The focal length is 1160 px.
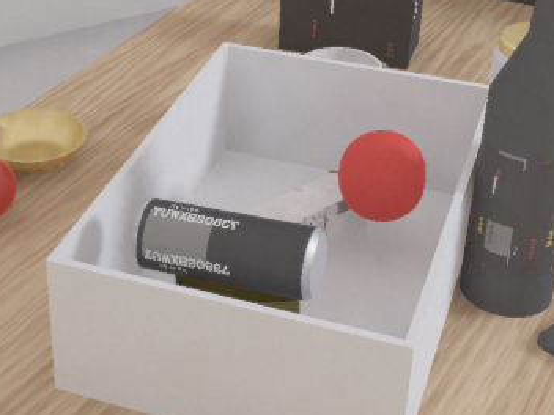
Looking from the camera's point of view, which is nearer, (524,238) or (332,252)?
(524,238)

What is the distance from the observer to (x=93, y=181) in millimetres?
1115

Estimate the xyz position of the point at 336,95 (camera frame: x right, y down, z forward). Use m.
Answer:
(0.056, -0.106, 1.099)

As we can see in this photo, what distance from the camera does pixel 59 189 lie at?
3.612ft

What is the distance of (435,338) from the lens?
2.958ft

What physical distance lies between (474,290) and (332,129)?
0.23 meters

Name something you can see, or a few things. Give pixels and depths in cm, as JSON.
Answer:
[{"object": "can", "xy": [230, 249], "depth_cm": 81.3}, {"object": "box", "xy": [351, 8], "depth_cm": 132.0}, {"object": "bowl", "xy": [33, 139], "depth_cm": 116.7}]

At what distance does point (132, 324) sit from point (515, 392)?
0.974 ft

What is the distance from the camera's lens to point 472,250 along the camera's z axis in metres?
0.96

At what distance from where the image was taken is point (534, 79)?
34.16 inches

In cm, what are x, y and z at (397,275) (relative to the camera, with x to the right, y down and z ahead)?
(10.2, 5.8, 100.8)

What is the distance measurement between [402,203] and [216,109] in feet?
0.75

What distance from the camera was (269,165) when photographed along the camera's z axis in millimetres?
1148

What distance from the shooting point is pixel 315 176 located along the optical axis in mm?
1135

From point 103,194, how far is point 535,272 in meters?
0.35

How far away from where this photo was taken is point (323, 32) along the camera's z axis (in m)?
1.35
